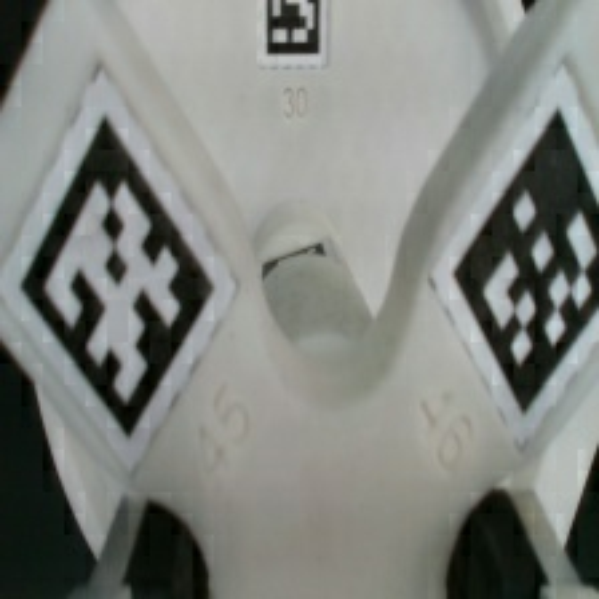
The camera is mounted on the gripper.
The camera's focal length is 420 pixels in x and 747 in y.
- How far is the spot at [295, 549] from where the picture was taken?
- Depth: 64 millimeters.
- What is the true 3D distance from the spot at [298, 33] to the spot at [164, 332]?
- roughly 126 millimeters
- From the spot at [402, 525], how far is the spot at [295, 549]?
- Roughly 16 millimeters in a straight line.
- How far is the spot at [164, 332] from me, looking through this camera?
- About 55 millimeters.
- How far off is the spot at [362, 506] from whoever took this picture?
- Estimated at 63 millimeters.
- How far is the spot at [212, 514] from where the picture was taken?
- 62 millimeters or so.
